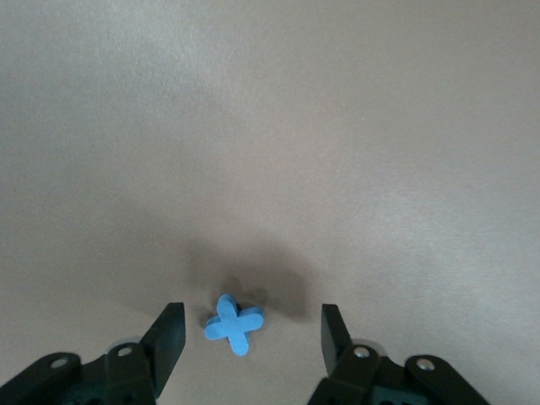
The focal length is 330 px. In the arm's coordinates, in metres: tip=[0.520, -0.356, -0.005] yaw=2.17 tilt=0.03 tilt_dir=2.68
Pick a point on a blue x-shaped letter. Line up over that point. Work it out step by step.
Blue x-shaped letter: pixel (234, 324)
Spot straight below the gripper: (252, 329)
Gap right in the image: about -0.009 m
Gap up in the image: about 0.005 m
Image right, in the arm's axes = (cos(yaw), sin(yaw)) = (cos(2.17), sin(2.17)) = (-0.564, 0.826)
Image up, in the arm's axes = (-sin(yaw), cos(yaw)) = (-0.826, -0.564)
Move = gap right * image right + gap up * image up = -0.009 * (-0.564, 0.826) + 0.005 * (-0.826, -0.564) = (0.001, -0.010) m
Goal = tip + move = (0.520, -0.356) + (0.001, -0.010) = (0.521, -0.366) m
Length of the move = sqrt(0.001^2 + (-0.010)^2) = 0.010 m
Lined up before the move (within 0.02 m)? 0.010 < 0.02, so yes
